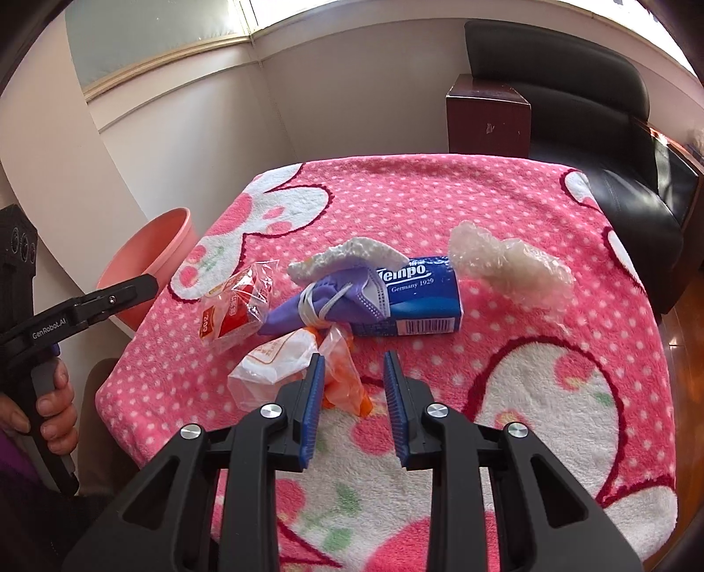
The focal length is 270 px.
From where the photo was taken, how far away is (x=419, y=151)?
4.036 ft

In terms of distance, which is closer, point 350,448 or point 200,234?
point 350,448

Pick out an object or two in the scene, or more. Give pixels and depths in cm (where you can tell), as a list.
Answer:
- pink bin [152, 268]
- dark wooden box [489, 115]: 41.1 cm
- orange-and-white plastic wrapper [277, 361]: 14.2 cm
- blue Tempo tissue pack [422, 303]: 16.6 cm
- black leather armchair [593, 115]
- rolled purple face mask [334, 299]: 16.0 cm

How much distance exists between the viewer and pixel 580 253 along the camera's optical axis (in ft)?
0.606

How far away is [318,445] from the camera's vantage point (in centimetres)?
14.2

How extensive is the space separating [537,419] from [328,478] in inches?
5.00

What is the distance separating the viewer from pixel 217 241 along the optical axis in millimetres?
320

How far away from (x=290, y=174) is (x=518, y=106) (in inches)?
18.09

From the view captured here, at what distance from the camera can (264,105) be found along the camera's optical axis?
114.1 centimetres

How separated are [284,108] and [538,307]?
1.543 m

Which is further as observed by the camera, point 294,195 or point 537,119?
point 537,119

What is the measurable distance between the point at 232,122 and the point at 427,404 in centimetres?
136.6

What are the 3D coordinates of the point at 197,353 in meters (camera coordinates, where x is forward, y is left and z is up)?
(0.210, 0.140, -0.057)

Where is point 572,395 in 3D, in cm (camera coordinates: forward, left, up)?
(12.0, -13.8, -6.7)

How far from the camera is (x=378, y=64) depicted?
0.905 meters

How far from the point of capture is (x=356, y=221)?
0.284 metres

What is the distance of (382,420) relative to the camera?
146 mm

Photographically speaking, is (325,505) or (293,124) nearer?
(325,505)
